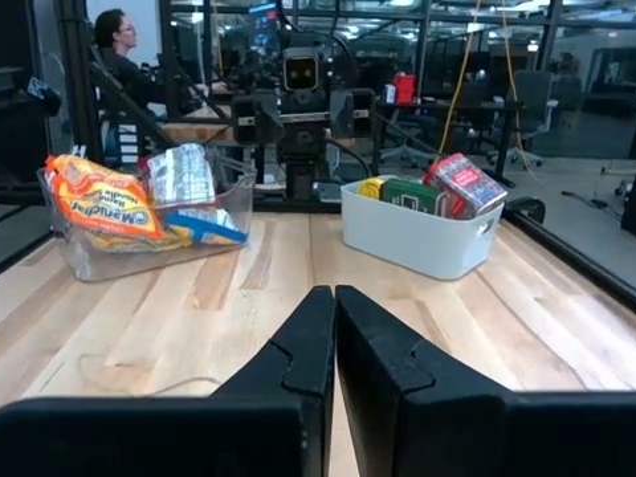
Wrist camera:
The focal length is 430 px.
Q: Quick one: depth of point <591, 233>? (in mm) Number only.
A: 3243
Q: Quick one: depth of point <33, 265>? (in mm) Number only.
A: 525
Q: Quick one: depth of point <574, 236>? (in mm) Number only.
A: 3170
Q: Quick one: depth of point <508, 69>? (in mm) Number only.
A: 4259
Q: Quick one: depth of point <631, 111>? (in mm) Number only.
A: 4837
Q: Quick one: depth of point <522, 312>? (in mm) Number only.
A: 481
